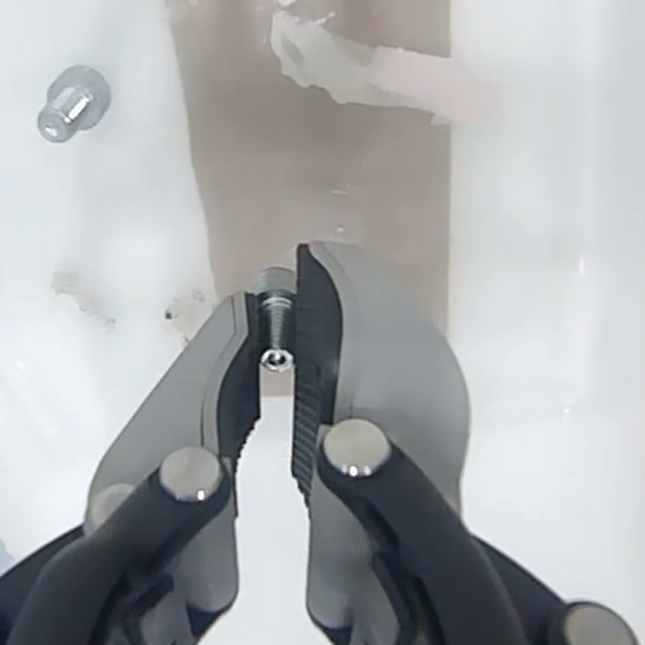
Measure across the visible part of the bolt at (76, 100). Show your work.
True size ≈ 2.0 cm
Edges: (41, 135), (102, 75)
Apparent size = √((102 - 41)² + (135 - 75)²) = 86 px
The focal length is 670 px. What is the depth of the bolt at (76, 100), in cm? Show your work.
Distance from the camera = focal length · true size / apparent size = 670 · 2.0 / 86 = 15.6 cm
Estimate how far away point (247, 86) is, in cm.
14.9
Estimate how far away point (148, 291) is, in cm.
18.2
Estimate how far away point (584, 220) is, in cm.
16.6
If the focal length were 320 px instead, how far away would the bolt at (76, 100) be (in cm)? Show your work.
Distance from the camera = focal length · true size / apparent size = 320 · 2.0 / 86 = 7.4 cm
